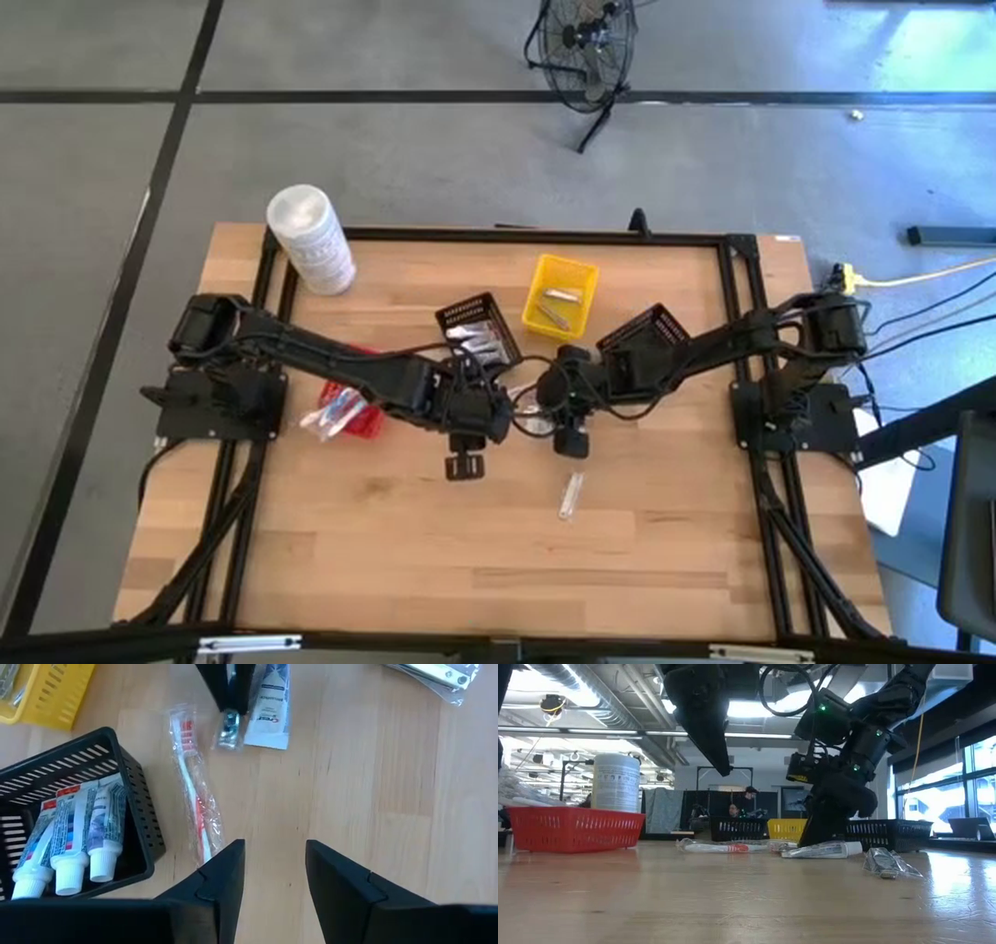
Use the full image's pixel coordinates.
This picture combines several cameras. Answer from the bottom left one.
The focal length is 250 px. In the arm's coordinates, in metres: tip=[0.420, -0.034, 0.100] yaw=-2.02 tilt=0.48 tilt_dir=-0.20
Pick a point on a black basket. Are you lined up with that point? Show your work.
Black basket: at (140, 820)
Where the gripper would land: (279, 842)
Gap right in the picture ≈ -0.094 m
Gap up in the picture ≈ 0.018 m
Picture right, in the arm's axes = (cos(yaw), sin(yaw)) = (cos(-2.02), sin(-2.02)) = (-0.434, -0.901)
Picture up, in the arm's axes = (-sin(yaw), cos(yaw)) = (0.901, -0.434)
Move = gap right * picture right + gap up * picture up = -0.094 * (-0.434, -0.901) + 0.018 * (0.901, -0.434) = (0.057, 0.077) m
New position = tip + move = (0.420, -0.034) + (0.057, 0.077) = (0.477, 0.043) m
Length of the move = sqrt(0.057^2 + 0.077^2) = 0.096 m
Lined up (within 0.02 m)? 0.096 >= 0.02, so no
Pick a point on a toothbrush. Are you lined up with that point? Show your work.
Toothbrush: at (194, 791)
Where the gripper would land: (279, 842)
Gap right in the picture ≈ -0.073 m
Gap up in the picture ≈ 0.045 m
Picture right, in the arm's axes = (cos(yaw), sin(yaw)) = (cos(-2.02), sin(-2.02)) = (-0.434, -0.901)
Picture up, in the arm's axes = (-sin(yaw), cos(yaw)) = (0.901, -0.434)
Move = gap right * picture right + gap up * picture up = -0.073 * (-0.434, -0.901) + 0.045 * (0.901, -0.434) = (0.072, 0.046) m
New position = tip + move = (0.420, -0.034) + (0.072, 0.046) = (0.492, 0.012) m
Length of the move = sqrt(0.072^2 + 0.046^2) = 0.085 m
Lined up (within 0.02 m)? 0.085 >= 0.02, so no
